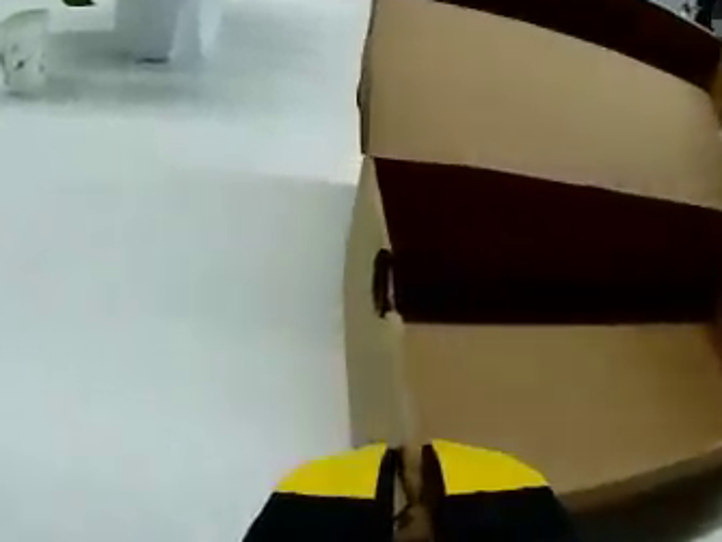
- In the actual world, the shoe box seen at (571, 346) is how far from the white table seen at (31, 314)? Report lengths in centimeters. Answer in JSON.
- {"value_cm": 31.6}
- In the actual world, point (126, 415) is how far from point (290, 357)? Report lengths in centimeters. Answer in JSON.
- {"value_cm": 9.0}
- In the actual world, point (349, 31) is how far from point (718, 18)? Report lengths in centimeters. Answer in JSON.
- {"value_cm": 336.9}
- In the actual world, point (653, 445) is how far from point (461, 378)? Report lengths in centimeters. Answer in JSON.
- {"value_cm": 12.3}
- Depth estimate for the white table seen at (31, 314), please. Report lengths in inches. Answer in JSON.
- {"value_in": 8.4}
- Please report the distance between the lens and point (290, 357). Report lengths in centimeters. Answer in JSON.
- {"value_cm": 23.1}
